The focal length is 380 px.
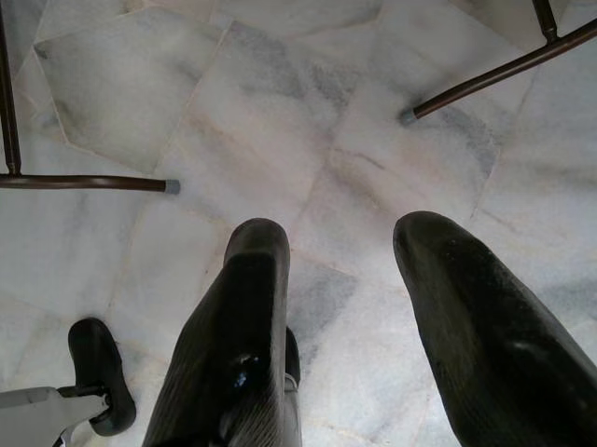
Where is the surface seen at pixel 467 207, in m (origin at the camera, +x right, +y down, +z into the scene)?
(0.296, -0.024, 0.664)

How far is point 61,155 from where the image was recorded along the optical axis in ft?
2.233

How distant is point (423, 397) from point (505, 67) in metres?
0.547

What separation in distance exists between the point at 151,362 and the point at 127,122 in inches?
16.96

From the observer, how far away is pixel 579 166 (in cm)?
67.2

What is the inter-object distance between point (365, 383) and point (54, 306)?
55.2 cm

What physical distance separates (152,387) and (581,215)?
31.68 inches

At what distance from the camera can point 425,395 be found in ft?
2.063

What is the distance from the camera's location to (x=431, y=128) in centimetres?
67.7

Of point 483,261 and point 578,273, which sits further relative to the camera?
point 578,273

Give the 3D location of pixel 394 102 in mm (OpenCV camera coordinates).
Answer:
(170, -215, 681)

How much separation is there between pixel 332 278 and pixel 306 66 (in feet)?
1.282

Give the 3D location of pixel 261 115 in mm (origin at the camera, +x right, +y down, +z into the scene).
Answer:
(-71, -191, 682)

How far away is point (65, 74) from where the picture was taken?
700 mm

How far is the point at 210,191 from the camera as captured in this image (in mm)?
668

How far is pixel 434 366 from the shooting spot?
0.262 ft

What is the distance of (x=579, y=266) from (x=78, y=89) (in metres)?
0.961

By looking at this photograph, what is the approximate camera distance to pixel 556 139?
2.218 feet

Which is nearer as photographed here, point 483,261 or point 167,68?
point 483,261

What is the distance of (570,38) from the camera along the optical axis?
20.80 inches
